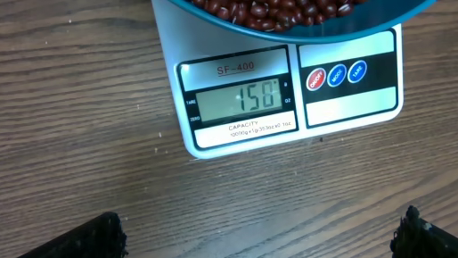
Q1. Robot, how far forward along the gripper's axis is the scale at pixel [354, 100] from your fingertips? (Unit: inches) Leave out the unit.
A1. 4.5

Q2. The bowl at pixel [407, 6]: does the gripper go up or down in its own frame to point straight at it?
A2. up

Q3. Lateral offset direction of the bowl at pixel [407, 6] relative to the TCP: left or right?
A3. right

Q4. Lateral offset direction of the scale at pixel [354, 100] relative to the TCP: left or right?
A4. right

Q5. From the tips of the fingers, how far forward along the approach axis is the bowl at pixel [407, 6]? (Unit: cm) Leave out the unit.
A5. 5.1

